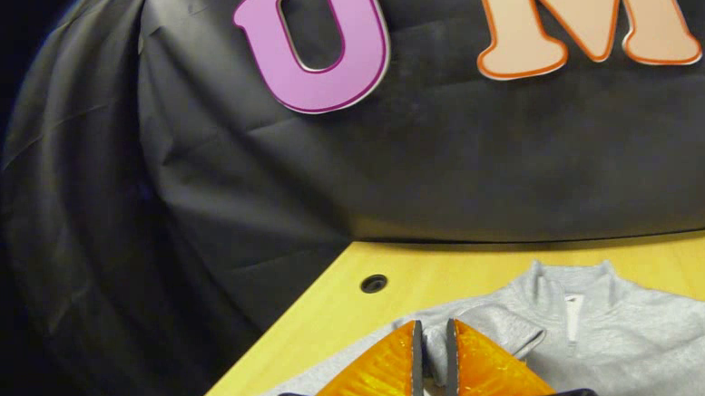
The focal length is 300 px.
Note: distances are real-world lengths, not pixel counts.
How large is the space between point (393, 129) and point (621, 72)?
0.358 meters

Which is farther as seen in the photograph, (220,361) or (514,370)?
(220,361)

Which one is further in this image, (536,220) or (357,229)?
(357,229)

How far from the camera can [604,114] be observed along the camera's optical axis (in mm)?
270

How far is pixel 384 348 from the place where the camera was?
106 millimetres

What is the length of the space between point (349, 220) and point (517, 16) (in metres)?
0.507

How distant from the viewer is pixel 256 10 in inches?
13.56

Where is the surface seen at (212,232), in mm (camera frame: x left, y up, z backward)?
(338, -87, -627)

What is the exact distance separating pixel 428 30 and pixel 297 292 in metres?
0.673

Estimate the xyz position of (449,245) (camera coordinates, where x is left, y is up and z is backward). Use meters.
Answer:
(-0.188, -0.107, -0.541)

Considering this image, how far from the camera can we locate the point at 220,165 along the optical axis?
1.698 feet

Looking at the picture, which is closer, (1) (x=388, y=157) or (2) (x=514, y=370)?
(2) (x=514, y=370)

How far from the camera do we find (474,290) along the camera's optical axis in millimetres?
408

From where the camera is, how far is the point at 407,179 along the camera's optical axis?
1.581 ft

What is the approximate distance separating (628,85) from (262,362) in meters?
0.722

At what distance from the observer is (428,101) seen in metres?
0.389

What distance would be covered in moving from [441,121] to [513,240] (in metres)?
0.279

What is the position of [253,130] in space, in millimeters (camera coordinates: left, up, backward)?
(181, 131, -480)

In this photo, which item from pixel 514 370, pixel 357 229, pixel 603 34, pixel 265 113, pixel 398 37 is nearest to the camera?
pixel 514 370

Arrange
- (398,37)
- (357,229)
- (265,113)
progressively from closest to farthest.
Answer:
(398,37) → (265,113) → (357,229)

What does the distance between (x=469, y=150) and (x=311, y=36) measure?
32.4 centimetres

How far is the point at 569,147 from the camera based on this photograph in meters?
0.327

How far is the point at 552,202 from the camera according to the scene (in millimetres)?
393
